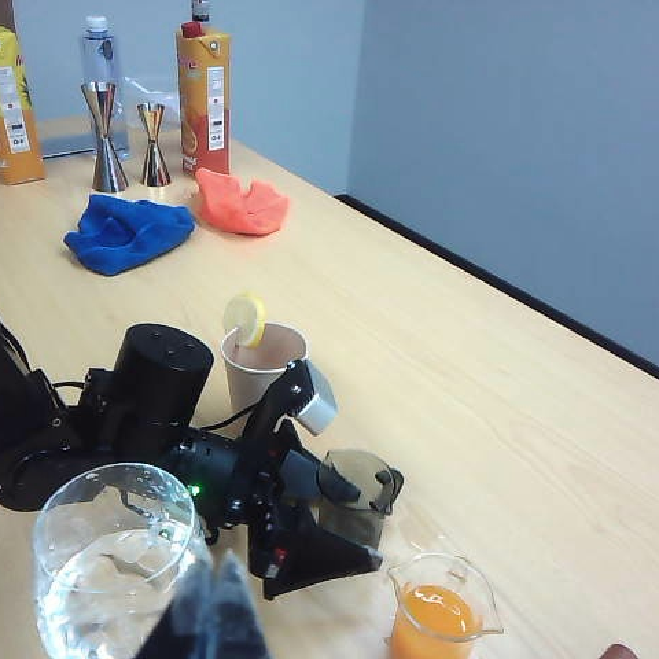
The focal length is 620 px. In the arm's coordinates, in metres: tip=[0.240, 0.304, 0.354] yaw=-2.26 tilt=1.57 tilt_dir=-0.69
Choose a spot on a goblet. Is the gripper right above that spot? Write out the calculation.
Goblet: pixel (118, 563)
Where the gripper would land: below the picture
Gap right in the picture: about -0.052 m
Gap up in the picture: about 0.114 m
Picture right, in the arm's axes = (cos(yaw), sin(yaw)) = (cos(-2.26), sin(-2.26)) = (-0.636, -0.772)
Picture up, in the arm's axes = (-sin(yaw), cos(yaw)) = (0.772, -0.636)
Move = gap right * picture right + gap up * picture up = -0.052 * (-0.636, -0.772) + 0.114 * (0.772, -0.636) = (0.121, -0.032) m
New position = tip + move = (0.240, 0.304) + (0.121, -0.032) = (0.361, 0.272) m
Distance to move = sqrt(0.121^2 + (-0.032)^2) = 0.125 m
Lined up (within 0.02 m)? 0.125 >= 0.02, so no
